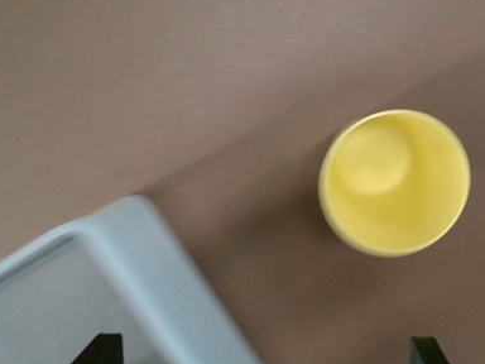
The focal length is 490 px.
Starting from the current fingertip position, how should the arm move in the gripper frame to reach the cup?
1) 0.076m right, 0.031m up, 0.177m forward 2) 0.076m left, 0.031m up, 0.177m forward 3) 0.076m left, 0.031m down, 0.177m forward 4) 0.076m right, 0.031m down, 0.177m forward
1
